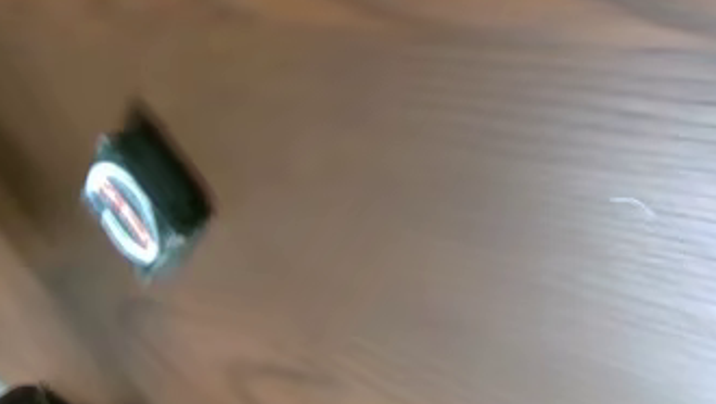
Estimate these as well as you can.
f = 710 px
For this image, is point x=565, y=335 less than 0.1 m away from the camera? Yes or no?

no

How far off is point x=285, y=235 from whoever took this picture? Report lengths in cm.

Approximately 32.1 cm.

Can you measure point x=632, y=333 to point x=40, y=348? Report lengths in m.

Just about 0.575 m.

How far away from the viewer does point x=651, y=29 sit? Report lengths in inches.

About 6.8 in.

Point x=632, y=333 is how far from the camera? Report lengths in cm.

22.1 cm from the camera.

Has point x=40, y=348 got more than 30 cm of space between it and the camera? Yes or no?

yes

